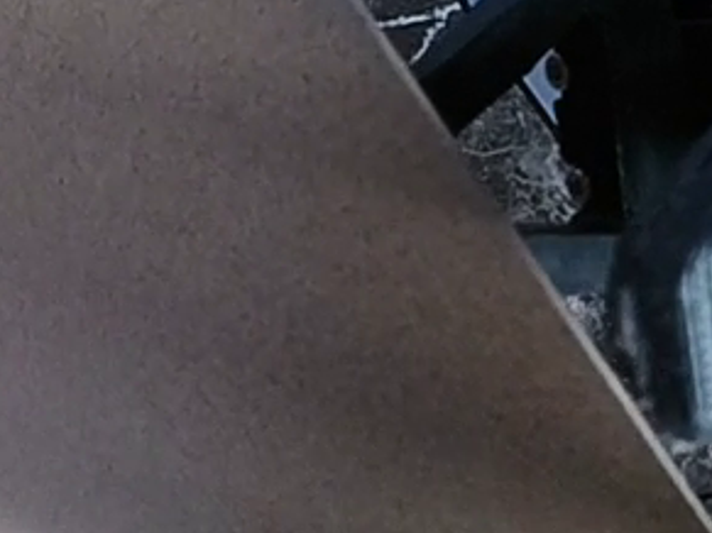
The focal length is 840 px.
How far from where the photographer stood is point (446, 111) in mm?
111

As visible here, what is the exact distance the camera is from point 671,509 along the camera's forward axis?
87 millimetres

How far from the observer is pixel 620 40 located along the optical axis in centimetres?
12.1

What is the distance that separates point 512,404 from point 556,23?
0.187 feet

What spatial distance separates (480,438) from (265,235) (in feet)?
0.108

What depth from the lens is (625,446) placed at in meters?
0.087

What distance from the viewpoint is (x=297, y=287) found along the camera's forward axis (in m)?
0.095

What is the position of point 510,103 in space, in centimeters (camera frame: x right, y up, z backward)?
(10.6, 11.3, -56.8)

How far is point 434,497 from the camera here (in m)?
0.095

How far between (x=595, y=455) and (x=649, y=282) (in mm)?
43

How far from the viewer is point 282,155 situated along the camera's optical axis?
91mm

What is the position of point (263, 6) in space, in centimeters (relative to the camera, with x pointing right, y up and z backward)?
(-1.1, 2.8, -8.8)

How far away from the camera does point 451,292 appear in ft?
0.291

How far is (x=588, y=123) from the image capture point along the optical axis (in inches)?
5.18

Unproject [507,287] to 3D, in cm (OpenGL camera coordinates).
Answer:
(1.6, -0.2, -8.7)
